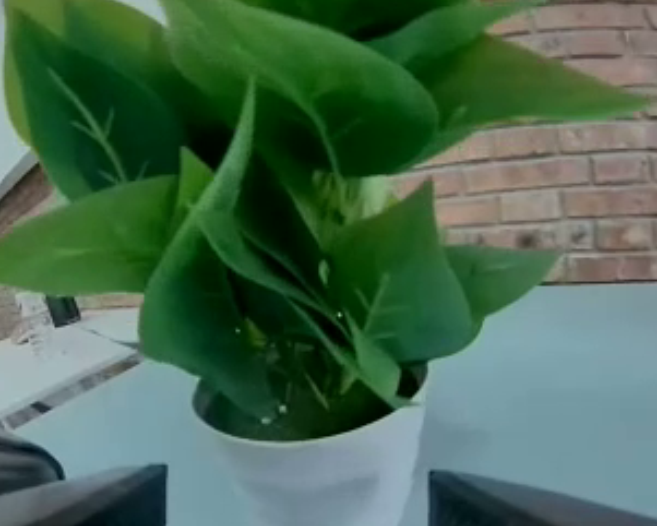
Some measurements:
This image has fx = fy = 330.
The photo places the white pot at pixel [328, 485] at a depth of 3.9 in.
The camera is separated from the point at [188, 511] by 6.2 in.
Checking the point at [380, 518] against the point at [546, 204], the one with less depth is the point at [380, 518].
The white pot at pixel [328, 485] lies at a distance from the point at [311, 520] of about 0.9 in.
